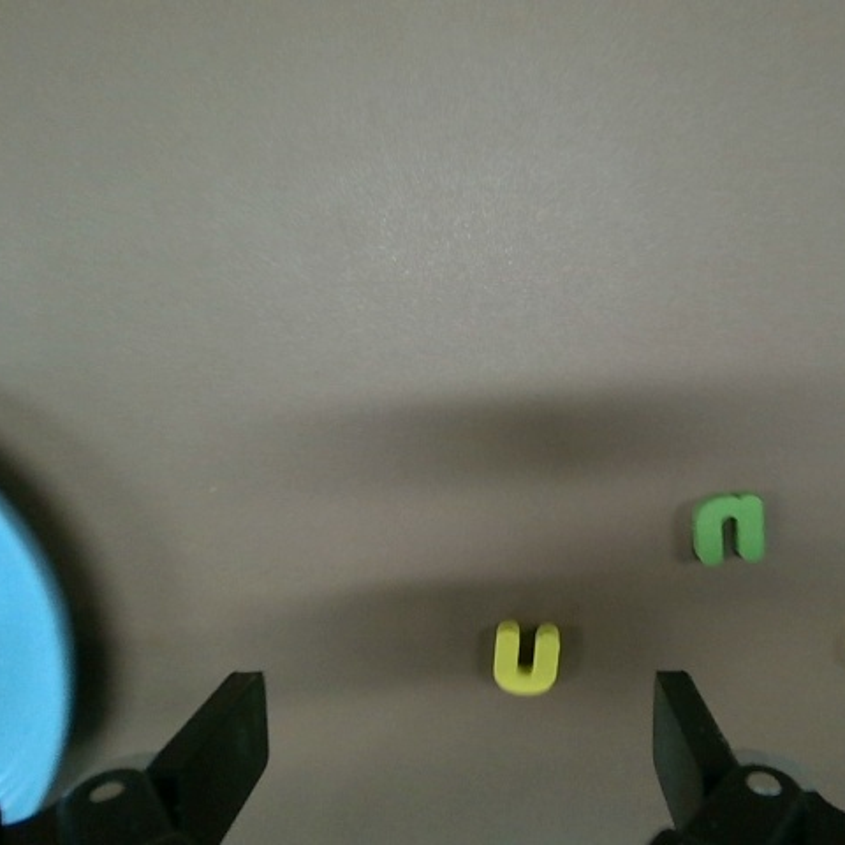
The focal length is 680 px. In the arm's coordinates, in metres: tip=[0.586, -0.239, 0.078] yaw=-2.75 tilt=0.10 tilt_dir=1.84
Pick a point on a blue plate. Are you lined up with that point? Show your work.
Blue plate: at (2, 634)
Going straight down, the gripper lands at: (477, 559)
Offset right in the image ≈ -0.172 m
Offset up in the image ≈ -0.023 m
Image right, in the arm's axes = (cos(yaw), sin(yaw)) = (cos(-2.75), sin(-2.75)) = (-0.924, -0.382)
Image up, in the arm's axes = (-sin(yaw), cos(yaw)) = (0.382, -0.924)
Move = offset right × image right + offset up × image up = -0.172 × (-0.924, -0.382) + (-0.023) × (0.382, -0.924) = (0.150, 0.087) m
New position = tip + move = (0.586, -0.239) + (0.150, 0.087) = (0.736, -0.152) m
Length of the move = √(0.150² + 0.087²) = 0.173 m
Lined up (within 0.02 m)? 0.173 ≥ 0.02, so no
